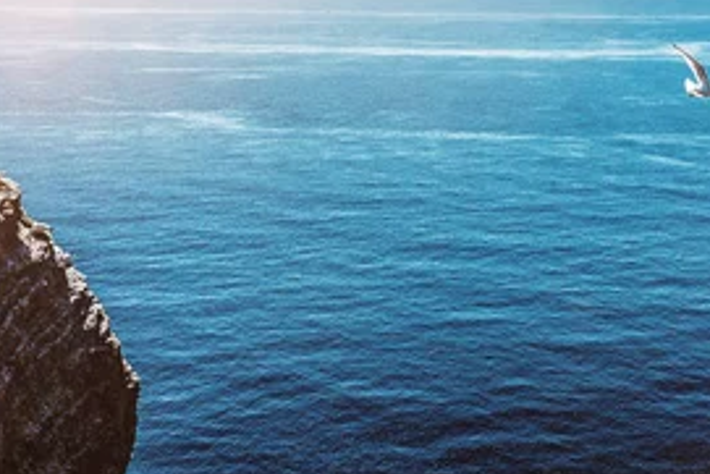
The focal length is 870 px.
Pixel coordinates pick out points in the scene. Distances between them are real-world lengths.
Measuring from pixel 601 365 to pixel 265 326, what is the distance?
21.0 meters

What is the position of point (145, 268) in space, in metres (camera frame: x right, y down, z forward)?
(-14.80, 2.24, 65.91)

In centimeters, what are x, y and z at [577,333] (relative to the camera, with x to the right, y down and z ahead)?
(1381, 604, 5299)

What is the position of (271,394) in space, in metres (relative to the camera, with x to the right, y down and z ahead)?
(-4.34, 8.47, 48.50)

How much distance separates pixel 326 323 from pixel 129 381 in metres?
20.3

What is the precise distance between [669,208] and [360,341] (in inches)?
1424

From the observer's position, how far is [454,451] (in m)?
42.1

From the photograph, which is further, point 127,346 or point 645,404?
point 127,346

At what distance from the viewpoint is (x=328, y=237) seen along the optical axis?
72962 mm

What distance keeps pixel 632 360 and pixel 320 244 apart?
29607 millimetres

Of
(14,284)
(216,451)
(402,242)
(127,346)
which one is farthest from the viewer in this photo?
(402,242)

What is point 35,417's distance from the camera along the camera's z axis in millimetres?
32464

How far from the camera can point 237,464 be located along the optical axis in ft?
139

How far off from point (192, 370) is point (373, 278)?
1659cm

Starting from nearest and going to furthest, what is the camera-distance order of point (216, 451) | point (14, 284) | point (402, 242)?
point (14, 284), point (216, 451), point (402, 242)

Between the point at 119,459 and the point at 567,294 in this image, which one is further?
the point at 567,294

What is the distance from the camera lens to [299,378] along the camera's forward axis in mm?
49987

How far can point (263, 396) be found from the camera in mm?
48308

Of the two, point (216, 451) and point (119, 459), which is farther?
point (216, 451)

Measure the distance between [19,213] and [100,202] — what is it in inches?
1884

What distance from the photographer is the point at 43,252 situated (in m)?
34.9

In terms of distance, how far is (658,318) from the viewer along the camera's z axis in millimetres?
54159

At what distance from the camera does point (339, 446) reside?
1704 inches
